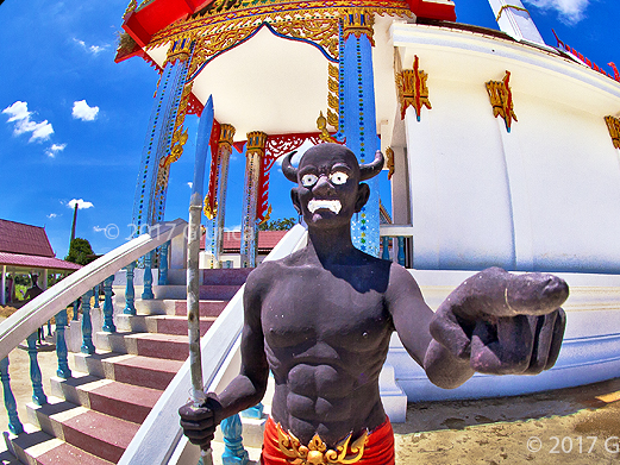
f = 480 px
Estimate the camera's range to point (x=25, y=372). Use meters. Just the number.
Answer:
2.25
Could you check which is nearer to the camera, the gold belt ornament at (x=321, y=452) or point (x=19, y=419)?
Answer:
gold belt ornament at (x=321, y=452)
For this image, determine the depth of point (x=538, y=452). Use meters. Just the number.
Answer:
1.92
